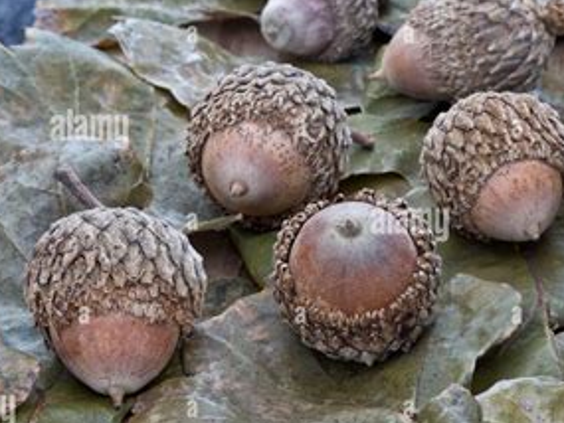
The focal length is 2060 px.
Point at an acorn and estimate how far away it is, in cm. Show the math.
Position in the image: (113, 293)
Opposite edges: (72, 172), (135, 390)
Apparent size = √((135 − 72)² + (390 − 172)²) = 227 px
Real size ≈ 3.1 cm
Depth = focal length × real size / apparent size = 2060 × 3.1 / 227 = 28.1 cm
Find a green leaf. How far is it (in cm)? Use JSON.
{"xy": [309, 384], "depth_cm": 28.6}
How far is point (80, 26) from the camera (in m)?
0.362
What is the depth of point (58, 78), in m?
0.336
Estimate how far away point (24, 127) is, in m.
0.329
